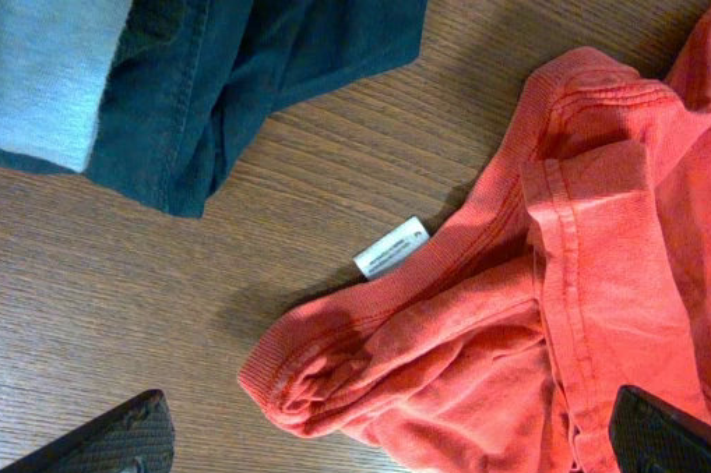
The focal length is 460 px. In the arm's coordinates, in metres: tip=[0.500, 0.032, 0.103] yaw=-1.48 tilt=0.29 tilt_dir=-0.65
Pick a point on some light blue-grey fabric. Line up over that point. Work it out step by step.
Light blue-grey fabric: at (32, 48)
Spot straight below the gripper: (346, 269)
Gap right in the image ≈ -0.074 m
Gap up in the image ≈ 0.074 m
Image right, in the arm's axes = (cos(yaw), sin(yaw)) = (cos(-1.48), sin(-1.48)) = (0.091, -0.996)
Image up, in the arm's axes = (-sin(yaw), cos(yaw)) = (0.996, 0.091)
Move = gap right × image right + gap up × image up = -0.074 × (0.091, -0.996) + 0.074 × (0.996, 0.091) = (0.067, 0.080) m
New position = tip + move = (0.500, 0.032) + (0.067, 0.080) = (0.567, 0.112) m
Length of the move = √(0.067² + 0.080²) = 0.104 m
Already lined up (within 0.02 m)? 0.104 ≥ 0.02, so no
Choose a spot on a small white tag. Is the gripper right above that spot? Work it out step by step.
Small white tag: at (380, 258)
Spot straight below the gripper: (346, 269)
Gap right in the image ≈ 0.015 m
Gap up in the image ≈ 0.005 m
Image right, in the arm's axes = (cos(yaw), sin(yaw)) = (cos(-1.48), sin(-1.48)) = (0.091, -0.996)
Image up, in the arm's axes = (-sin(yaw), cos(yaw)) = (0.996, 0.091)
Move = gap right × image right + gap up × image up = 0.015 × (0.091, -0.996) + 0.005 × (0.996, 0.091) = (0.006, -0.014) m
New position = tip + move = (0.500, 0.032) + (0.006, -0.014) = (0.506, 0.018) m
Length of the move = √(0.006² + (-0.014)²) = 0.015 m
Lined up (within 0.02 m)? 0.015 < 0.02, so yes
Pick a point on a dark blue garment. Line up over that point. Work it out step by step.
Dark blue garment: at (256, 55)
Spot straight below the gripper: (346, 269)
Gap right in the image ≈ -0.030 m
Gap up in the image ≈ 0.081 m
Image right, in the arm's axes = (cos(yaw), sin(yaw)) = (cos(-1.48), sin(-1.48)) = (0.091, -0.996)
Image up, in the arm's axes = (-sin(yaw), cos(yaw)) = (0.996, 0.091)
Move = gap right × image right + gap up × image up = -0.030 × (0.091, -0.996) + 0.081 × (0.996, 0.091) = (0.078, 0.037) m
New position = tip + move = (0.500, 0.032) + (0.078, 0.037) = (0.578, 0.069) m
Length of the move = √(0.078² + 0.037²) = 0.086 m
Already lined up (within 0.02 m)? 0.086 ≥ 0.02, so no
